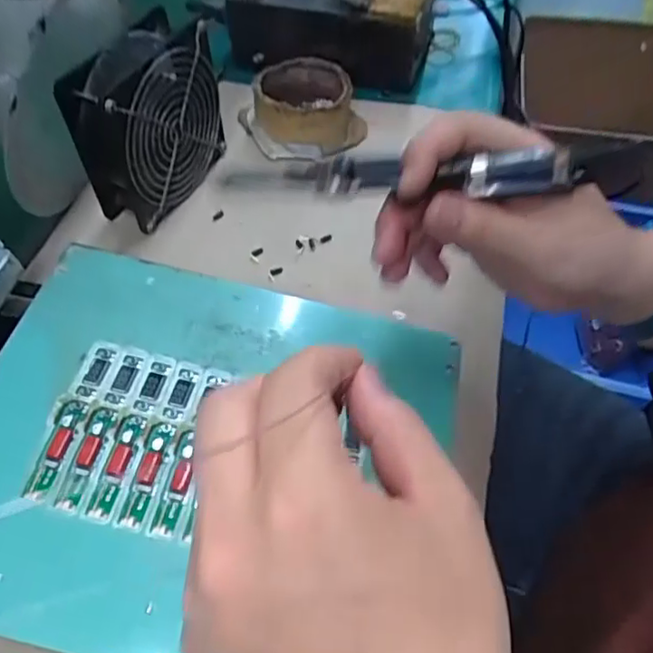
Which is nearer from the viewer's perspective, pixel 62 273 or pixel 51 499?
pixel 51 499

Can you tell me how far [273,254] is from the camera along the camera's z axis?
18.21 inches

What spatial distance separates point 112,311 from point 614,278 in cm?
28.3

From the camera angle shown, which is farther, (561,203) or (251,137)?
(251,137)

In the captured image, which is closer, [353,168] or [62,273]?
[353,168]

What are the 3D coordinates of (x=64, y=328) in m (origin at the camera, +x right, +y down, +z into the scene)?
(-0.155, 0.001, 0.362)

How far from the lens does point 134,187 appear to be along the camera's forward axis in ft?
1.459

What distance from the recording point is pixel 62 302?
37.0 cm

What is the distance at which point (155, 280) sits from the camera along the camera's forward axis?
38.9 cm

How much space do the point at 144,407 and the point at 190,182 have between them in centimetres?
22.2

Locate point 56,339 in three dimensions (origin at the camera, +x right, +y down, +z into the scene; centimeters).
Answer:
(-15.8, 0.7, 35.9)

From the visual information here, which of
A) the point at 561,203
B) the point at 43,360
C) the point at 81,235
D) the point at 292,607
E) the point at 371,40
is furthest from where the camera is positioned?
the point at 371,40

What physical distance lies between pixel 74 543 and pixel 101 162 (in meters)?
0.264

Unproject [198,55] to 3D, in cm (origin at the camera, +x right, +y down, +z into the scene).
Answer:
(-9.4, -20.0, 45.2)

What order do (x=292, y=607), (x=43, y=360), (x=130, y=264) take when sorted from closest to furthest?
(x=292, y=607)
(x=43, y=360)
(x=130, y=264)

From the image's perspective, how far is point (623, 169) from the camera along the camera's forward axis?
1038 millimetres

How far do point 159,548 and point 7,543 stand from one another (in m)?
0.072

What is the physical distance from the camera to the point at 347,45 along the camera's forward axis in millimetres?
558

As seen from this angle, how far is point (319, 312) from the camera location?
0.384 meters

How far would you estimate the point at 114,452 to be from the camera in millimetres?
323

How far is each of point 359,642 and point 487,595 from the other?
42 mm

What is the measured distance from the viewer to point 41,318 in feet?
1.199

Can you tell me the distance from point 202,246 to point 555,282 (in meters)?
0.285
